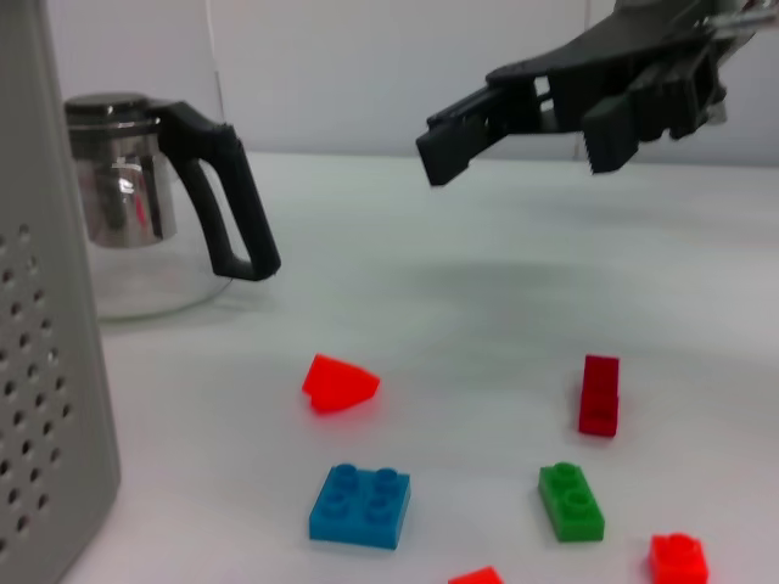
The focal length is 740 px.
Kindly provide the distance between the blue block near (360, 505) and the dark red brick near (599, 393).
About 126 mm

Does the green brick near (571, 500) surpass 8 mm in width?
Yes

How long is the green brick near (571, 500), measured along its longest visible side?
About 31 mm

